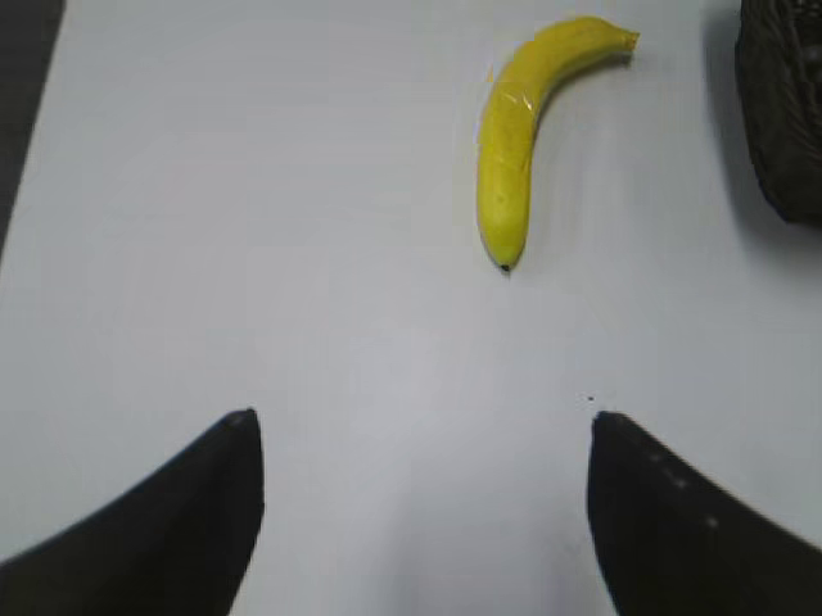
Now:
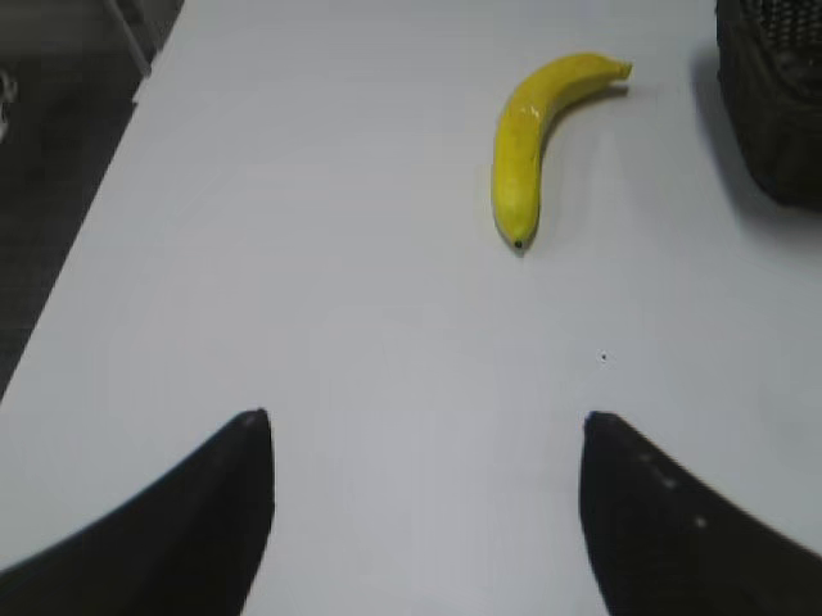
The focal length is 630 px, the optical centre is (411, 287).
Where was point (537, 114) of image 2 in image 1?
[530, 107]
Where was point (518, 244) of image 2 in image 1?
[505, 267]
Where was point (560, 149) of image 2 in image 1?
[553, 137]
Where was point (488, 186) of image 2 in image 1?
[473, 185]
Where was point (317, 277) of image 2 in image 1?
[287, 298]
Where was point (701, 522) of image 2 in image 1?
on the gripper
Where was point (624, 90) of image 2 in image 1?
[627, 59]
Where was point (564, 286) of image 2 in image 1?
[552, 314]
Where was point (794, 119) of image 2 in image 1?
[820, 161]
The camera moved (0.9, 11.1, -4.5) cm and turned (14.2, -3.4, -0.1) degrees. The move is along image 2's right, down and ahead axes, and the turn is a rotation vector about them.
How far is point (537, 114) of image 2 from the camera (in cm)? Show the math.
In image 1: (530, 107)
Lens distortion: small
With the camera's turn undone = (530, 107) rotated by (-14.2, 3.4, 0.1) degrees = (564, 267)
Parallax in y = 267 - 114 = 153 px
Pixels from centre = 267 - 287 = -20 px
Depth = (focal length * move down - pixels from centre * move ahead) / parallax = (630 * 11.1 - (-20) * (-4.5)) / 153 = (6993 - 90) / 153 = 6903 / 153 = 45.1 cm
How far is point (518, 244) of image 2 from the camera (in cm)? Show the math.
In image 1: (505, 267)
Lens distortion: small
With the camera's turn undone = (505, 267) rotated by (-14.2, 3.4, 0.1) degrees = (546, 426)
Parallax in y = 426 - 244 = 182 px
Pixels from centre = 426 - 287 = 139 px
Depth = (focal length * move down - pixels from centre * move ahead) / parallax = (630 * 11.1 - 139 * (-4.5)) / 182 = (6993 - (-625.5)) / 182 = 7618.5 / 182 = 41.9 cm
